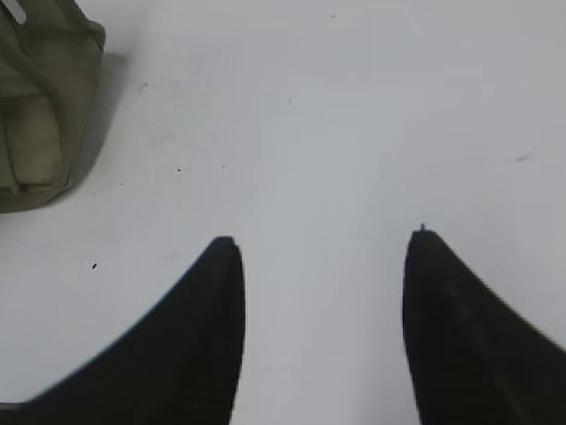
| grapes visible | No. |
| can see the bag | Yes. |
